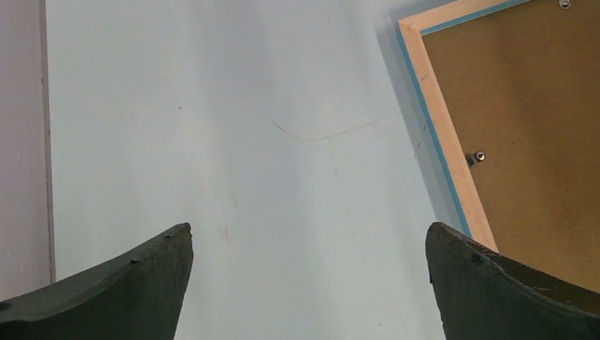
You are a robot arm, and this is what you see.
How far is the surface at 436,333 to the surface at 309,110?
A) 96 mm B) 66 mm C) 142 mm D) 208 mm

D)

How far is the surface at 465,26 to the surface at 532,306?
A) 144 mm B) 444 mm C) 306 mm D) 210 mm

C)

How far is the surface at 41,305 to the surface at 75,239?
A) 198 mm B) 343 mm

B)

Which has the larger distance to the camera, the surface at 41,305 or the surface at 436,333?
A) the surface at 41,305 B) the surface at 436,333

B)

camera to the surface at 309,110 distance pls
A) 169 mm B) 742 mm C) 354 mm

C)

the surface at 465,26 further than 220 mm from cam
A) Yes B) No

A)

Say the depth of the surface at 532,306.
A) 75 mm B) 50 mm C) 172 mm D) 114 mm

A)

